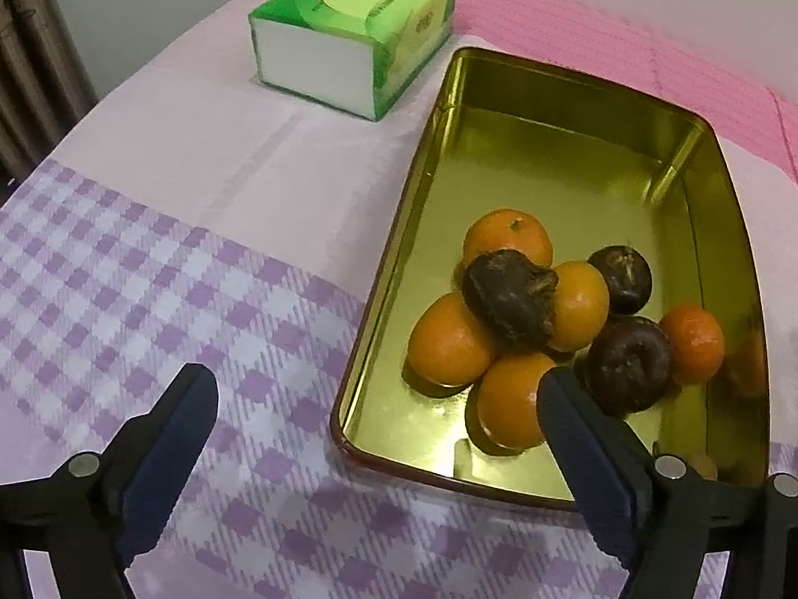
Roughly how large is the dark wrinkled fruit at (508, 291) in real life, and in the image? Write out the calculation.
Physical size ≈ 3.6 cm
Opposite edges: (504, 345), (512, 250)
Size in pixels = sqrt((512 - 504)^2 + (345 - 250)^2) = 95 px
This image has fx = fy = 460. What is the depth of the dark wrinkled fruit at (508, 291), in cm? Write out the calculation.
Depth = focal length * physical size / size in pixels = 460 * 3.6 / 95 = 17.4 cm
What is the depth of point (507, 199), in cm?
25.2
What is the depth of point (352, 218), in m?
0.241
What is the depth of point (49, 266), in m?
0.224
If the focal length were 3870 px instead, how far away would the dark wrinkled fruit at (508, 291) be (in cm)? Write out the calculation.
Depth = focal length * physical size / size in pixels = 3870 * 3.6 / 95 = 146.7 cm
